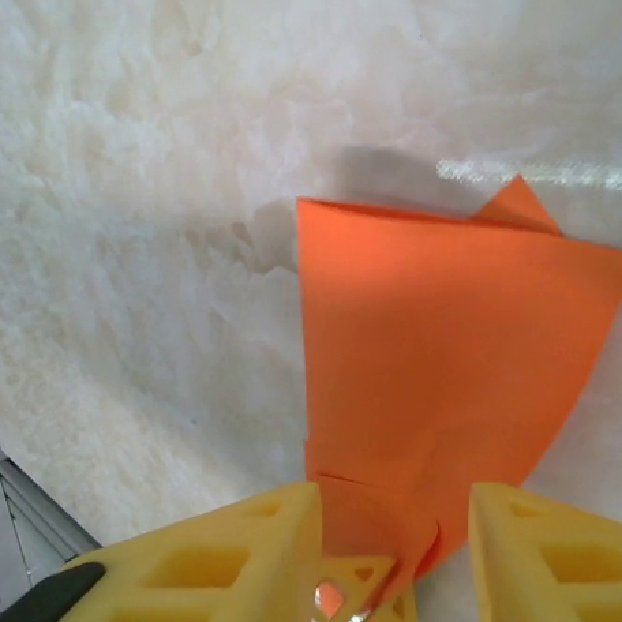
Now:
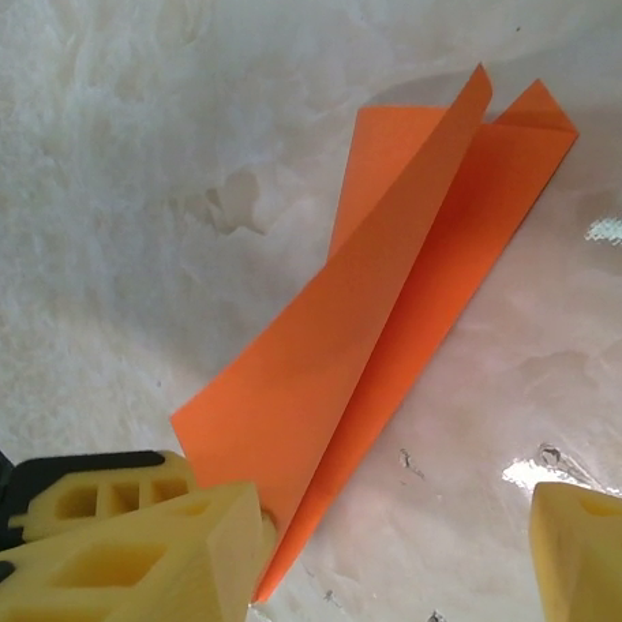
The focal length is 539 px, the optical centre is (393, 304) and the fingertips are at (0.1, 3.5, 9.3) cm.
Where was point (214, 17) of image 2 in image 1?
[223, 26]
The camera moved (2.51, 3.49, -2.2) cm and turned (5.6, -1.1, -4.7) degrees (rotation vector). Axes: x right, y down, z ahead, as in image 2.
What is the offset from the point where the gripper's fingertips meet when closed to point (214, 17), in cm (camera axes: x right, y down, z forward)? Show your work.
In image 1: (223, 26)
Lens distortion: small
Corrected for the turn = (223, 26) rotated by (-5.6, 1.1, 4.7) degrees = (262, 79)
Shift in y = 79 − 17 = 62 px
Pixels from centre = 79 − 304 = -225 px
Depth = (focal length × move down − pixels from centre × move ahead) / shift = (539 × 3.49 − (-225) × (-2.2)) / 62 = (1881.11 − 495) / 62 = 1386.11 / 62 = 22.4 cm
Right of the camera ≈ -7.5 cm
Down from the camera ≈ -12.2 cm
Offset = (right, down, depth) − fingertips = (-7.5, -12.2, 22.4) − (0.1, 3.5, 9.3) = (-7.6, -15.7, 13.1) cm
Between the fingers? no
